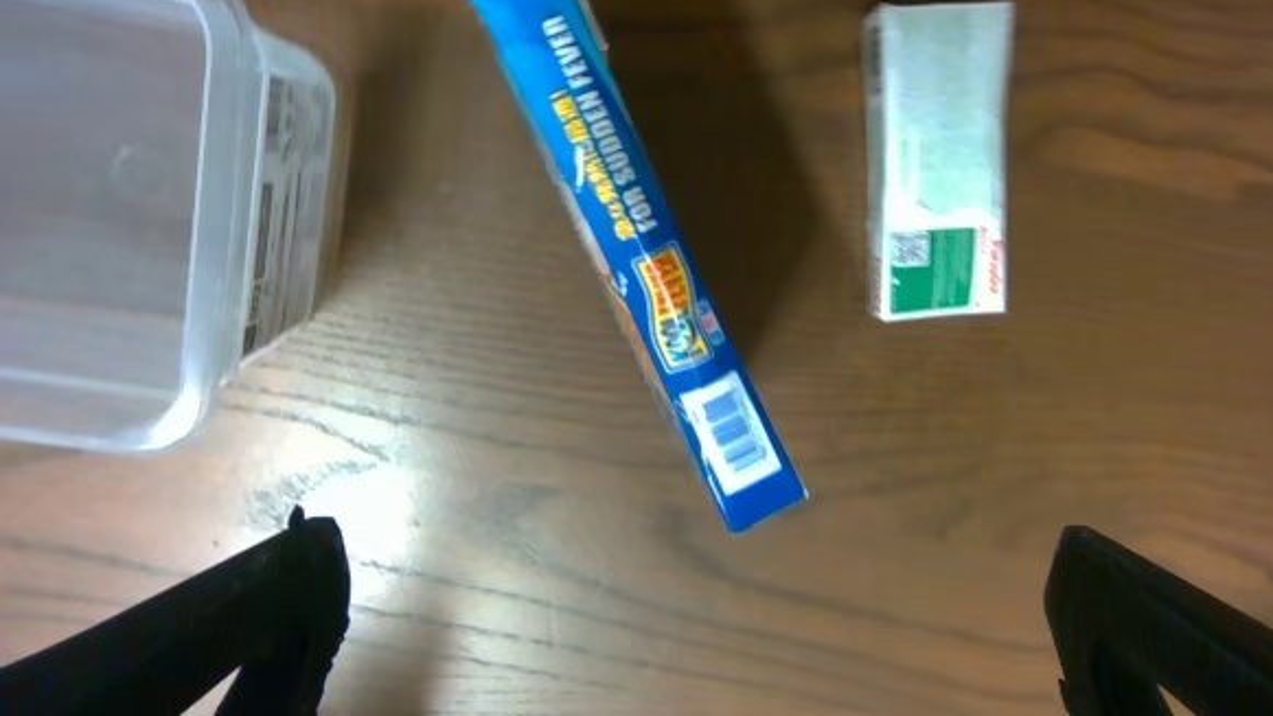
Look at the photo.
Operator: How wide does the barcode at <732, 439> measure?
Robot: Somewhere near 1.8 cm.
Operator: Along the viewing direction, how far away is the barcode at <732, 439>?
Robot: 20.6 cm from the camera.
